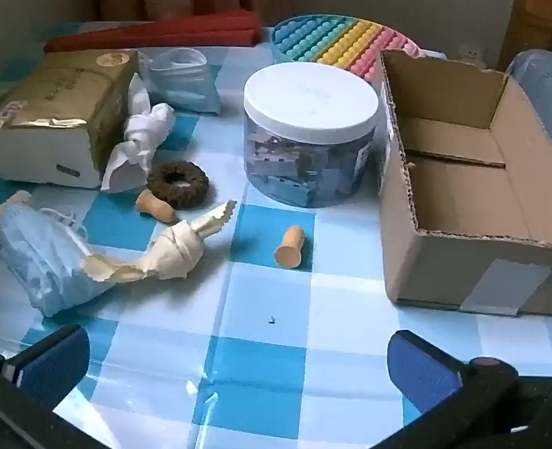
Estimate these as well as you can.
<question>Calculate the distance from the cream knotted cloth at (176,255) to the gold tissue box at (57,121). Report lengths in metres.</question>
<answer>0.140 metres.</answer>
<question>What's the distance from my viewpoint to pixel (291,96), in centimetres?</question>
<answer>32.7 centimetres.</answer>
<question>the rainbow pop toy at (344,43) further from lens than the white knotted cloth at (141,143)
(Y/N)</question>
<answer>Y.</answer>
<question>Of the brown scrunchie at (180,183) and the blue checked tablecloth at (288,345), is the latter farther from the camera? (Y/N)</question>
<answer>N.</answer>
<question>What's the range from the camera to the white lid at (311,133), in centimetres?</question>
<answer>30.3 centimetres.</answer>
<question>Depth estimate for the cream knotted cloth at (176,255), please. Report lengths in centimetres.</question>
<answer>27.6 centimetres.</answer>
